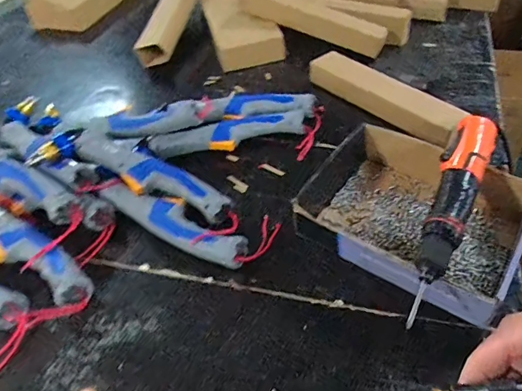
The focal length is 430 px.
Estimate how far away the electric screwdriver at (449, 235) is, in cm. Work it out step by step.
Opposite edges: (481, 116), (405, 327)
Physical span across the line of sight: about 24.3 cm
Span in pixels = sqrt((481 - 405)^2 + (327 - 116)^2) = 224 px
Distance = focal length * physical span / span in pixels = 430 * 24.3 / 224 = 46.6 cm
